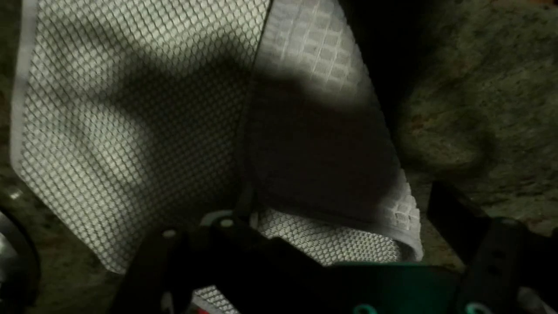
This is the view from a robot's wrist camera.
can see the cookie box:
No.
estimated 3D distance, the point at (506,16) to the point at (469,120) (mm):
95
grey-white towel in frame:
Yes.
